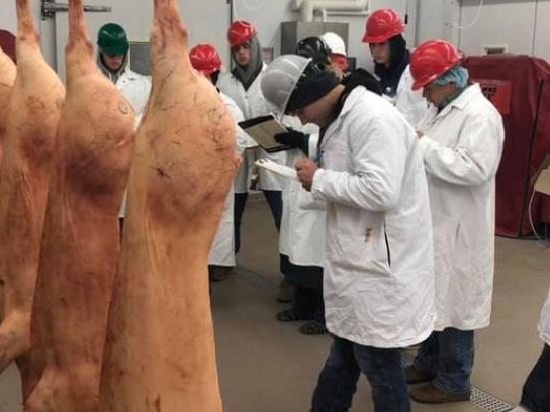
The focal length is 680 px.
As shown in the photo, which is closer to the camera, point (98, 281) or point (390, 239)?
point (98, 281)

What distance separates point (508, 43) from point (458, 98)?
3712 millimetres

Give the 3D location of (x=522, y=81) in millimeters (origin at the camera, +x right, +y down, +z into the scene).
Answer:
(1805, -913, 4956)

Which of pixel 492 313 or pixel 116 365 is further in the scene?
pixel 492 313

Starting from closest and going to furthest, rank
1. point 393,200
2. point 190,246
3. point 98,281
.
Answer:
1. point 190,246
2. point 98,281
3. point 393,200

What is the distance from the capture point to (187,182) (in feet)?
2.51

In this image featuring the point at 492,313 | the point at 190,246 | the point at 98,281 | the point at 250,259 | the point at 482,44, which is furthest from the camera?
the point at 482,44

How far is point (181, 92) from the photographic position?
767 mm

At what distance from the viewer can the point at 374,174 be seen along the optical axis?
186 cm

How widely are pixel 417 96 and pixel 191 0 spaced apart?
238cm

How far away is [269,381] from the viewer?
286 centimetres

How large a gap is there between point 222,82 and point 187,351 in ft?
11.1

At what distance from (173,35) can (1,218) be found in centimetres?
52

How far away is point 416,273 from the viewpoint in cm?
201

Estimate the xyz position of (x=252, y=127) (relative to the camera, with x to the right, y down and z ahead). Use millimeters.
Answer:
(-76, -263, 2260)

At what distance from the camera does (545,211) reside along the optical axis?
5069 millimetres

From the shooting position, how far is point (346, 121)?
77.2 inches

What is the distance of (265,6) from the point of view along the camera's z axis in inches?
232

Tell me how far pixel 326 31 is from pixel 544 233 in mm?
2455

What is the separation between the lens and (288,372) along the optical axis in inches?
116

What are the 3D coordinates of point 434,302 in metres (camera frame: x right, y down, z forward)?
(0.53, 0.32, 2.31)

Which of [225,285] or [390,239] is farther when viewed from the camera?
[225,285]

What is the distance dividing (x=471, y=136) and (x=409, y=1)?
459cm
